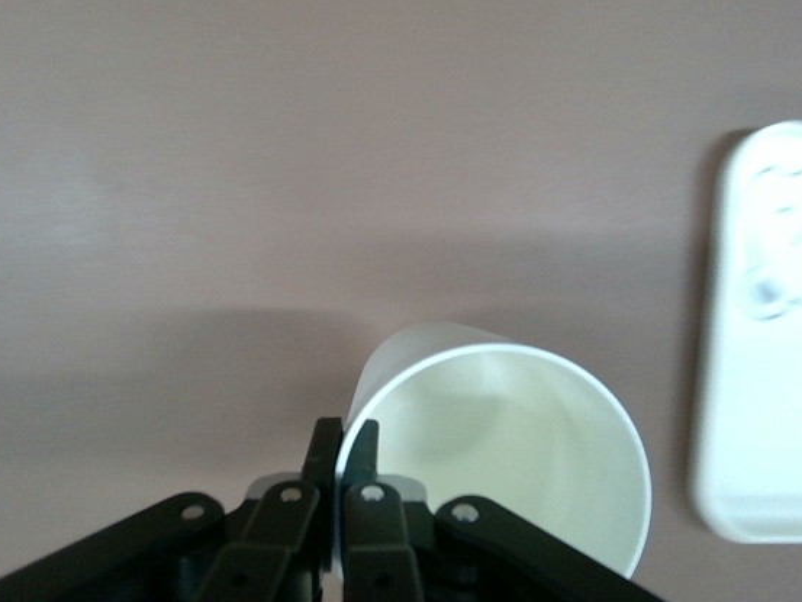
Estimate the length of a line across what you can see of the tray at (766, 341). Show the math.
Actual span ≈ 22.0 cm
Edge pixels: (764, 128), (764, 543)
Apparent span = 543 - 128 = 415 px
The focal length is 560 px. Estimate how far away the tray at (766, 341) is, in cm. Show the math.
Distance from the camera = focal length × actual span / apparent span = 560 × 22.0 / 415 = 29.7 cm
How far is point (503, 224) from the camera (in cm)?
28.1
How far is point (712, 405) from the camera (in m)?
0.295
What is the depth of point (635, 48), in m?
0.288
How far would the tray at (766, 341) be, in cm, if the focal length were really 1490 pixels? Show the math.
Distance from the camera = focal length × actual span / apparent span = 1490 × 22.0 / 415 = 79.0 cm
